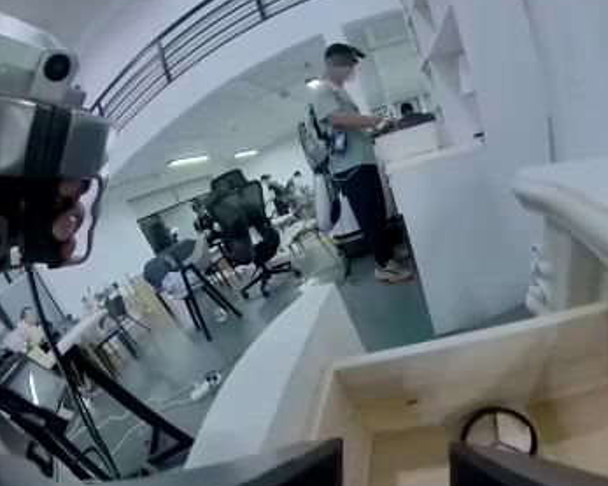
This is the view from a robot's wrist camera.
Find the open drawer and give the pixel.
480,351
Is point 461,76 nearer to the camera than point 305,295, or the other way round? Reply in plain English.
Looks like point 305,295.
